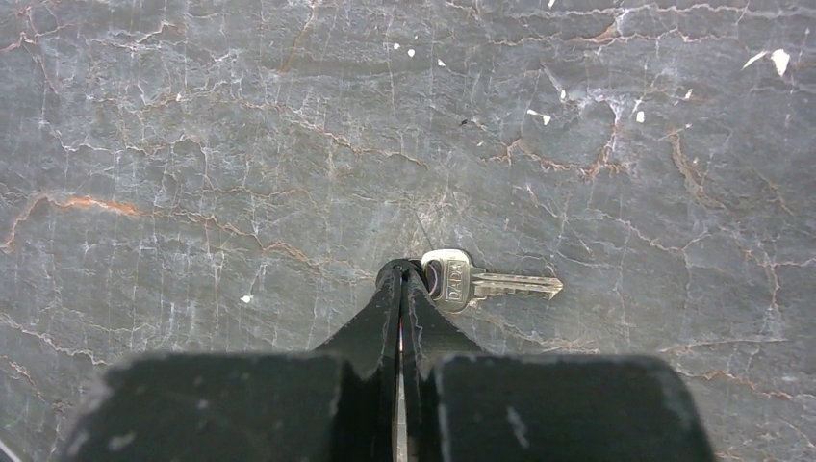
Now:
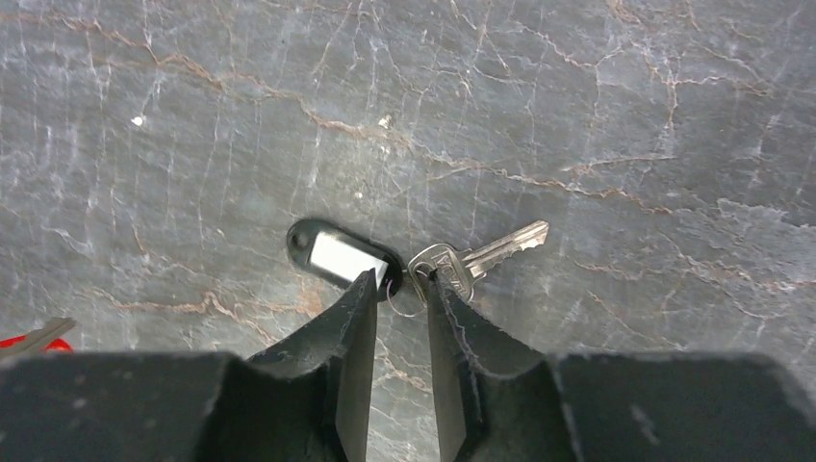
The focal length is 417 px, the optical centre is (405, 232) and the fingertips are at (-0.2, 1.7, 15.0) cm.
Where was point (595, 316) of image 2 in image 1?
out of view
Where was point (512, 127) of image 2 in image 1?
[601, 308]
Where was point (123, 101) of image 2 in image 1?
[234, 282]
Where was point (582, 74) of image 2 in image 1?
[670, 257]
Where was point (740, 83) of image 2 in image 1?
out of view
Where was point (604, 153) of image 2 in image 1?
[703, 334]
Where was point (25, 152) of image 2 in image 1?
[152, 324]
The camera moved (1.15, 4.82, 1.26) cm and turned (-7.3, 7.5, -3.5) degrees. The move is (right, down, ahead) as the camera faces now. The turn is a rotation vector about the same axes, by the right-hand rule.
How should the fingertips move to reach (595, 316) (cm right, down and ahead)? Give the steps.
In image 1: out of view, so can't triangulate
Estimated depth: about 14.8 cm
Right of the camera = (x - centre x) * depth / focal length = (595 - 405) * 14.8 / 417 = 6.7 cm
Down from the camera = (y - centre y) * depth / focal length = (316 - 232) * 14.8 / 417 = 3.0 cm
Offset = (right, down, depth) - fingertips = (6.7, 3.0, 14.8) - (-0.2, 1.7, 15.0) = (6.9, 1.3, -0.2) cm
Between the fingers? no
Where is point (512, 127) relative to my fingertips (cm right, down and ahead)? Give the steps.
In image 1: (601, 308)
Lens distortion: small
Corrected for the turn = (601, 308) rotated by (7.3, -7.5, 3.5) degrees = (532, 261)
Shift in y = 261 - 127 = 134 px
Pixels from centre = 261 - 232 = 29 px
Depth = (focal length * move down - pixels from centre * move ahead) / shift = (417 * 4.82 - 29 * 1.26) / 134 = (2009.94 - 36.54) / 134 = 1973.4 / 134 = 14.7 cm
Right of the camera = (x - centre x) * depth / focal length = (512 - 405) * 14.7 / 417 = 3.8 cm
Down from the camera = (y - centre y) * depth / focal length = (127 - 232) * 14.7 / 417 = -3.7 cm
Offset = (right, down, depth) - fingertips = (3.8, -3.7, 14.7) - (-0.2, 1.7, 15.0) = (4.0, -5.4, -0.3) cm
Between the fingers? no
